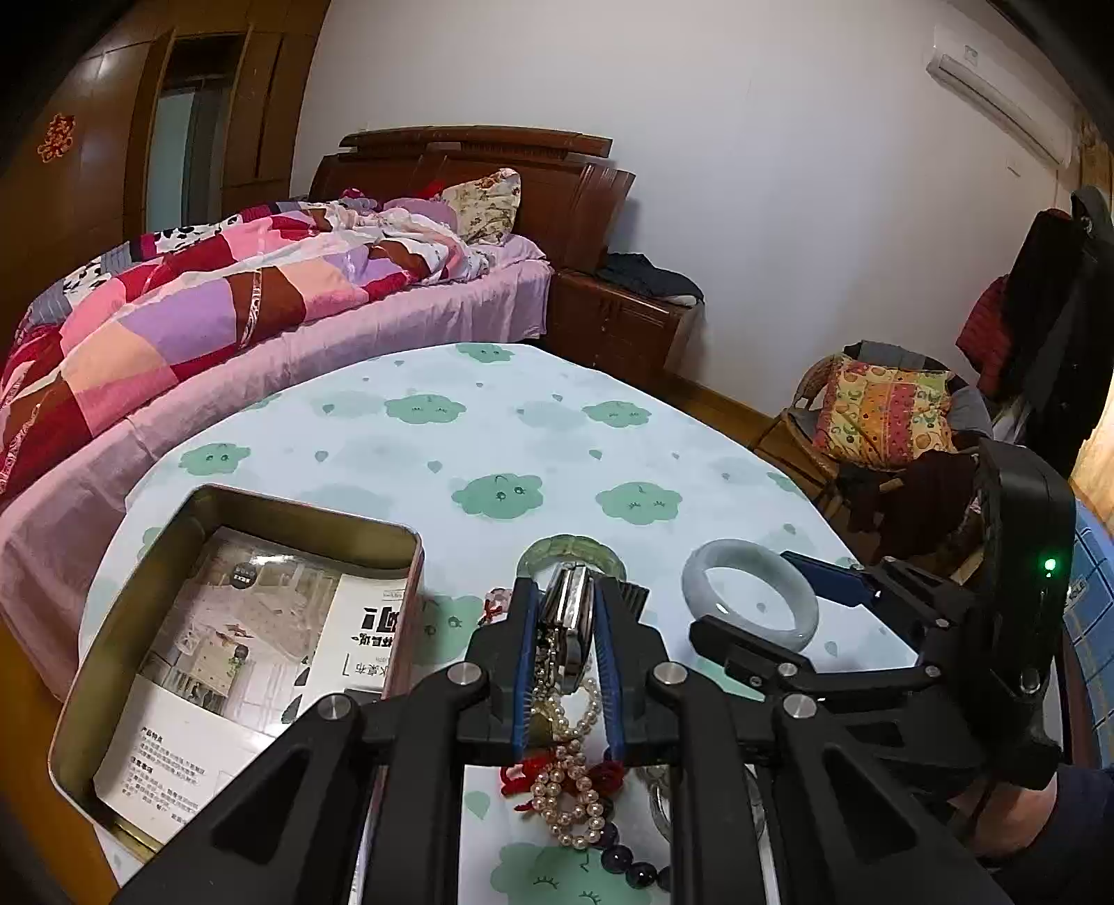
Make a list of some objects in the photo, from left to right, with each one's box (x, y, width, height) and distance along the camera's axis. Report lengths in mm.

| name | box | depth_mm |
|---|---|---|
| yellow patterned cushion | [439, 168, 82, 76] | 1483 |
| pearl necklace | [530, 630, 76, 220] | 158 |
| wooden nightstand | [540, 270, 157, 125] | 1541 |
| silver bangle | [638, 766, 128, 76] | 170 |
| yellow patterned cushion | [813, 356, 143, 115] | 913 |

